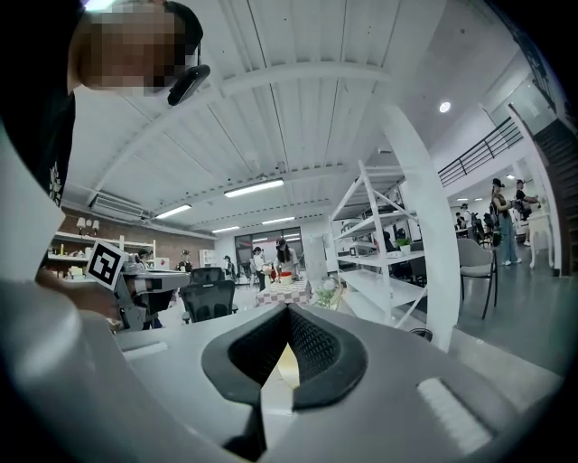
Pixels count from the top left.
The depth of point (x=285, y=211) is 15.3 feet.
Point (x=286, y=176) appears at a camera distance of 8.9 feet.
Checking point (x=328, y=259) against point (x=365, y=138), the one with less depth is point (x=365, y=138).
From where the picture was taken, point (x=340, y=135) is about 5.9 feet away.
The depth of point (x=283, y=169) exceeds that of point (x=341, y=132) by 2.8 feet.
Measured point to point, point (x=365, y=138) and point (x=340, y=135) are 1.3 feet apart.
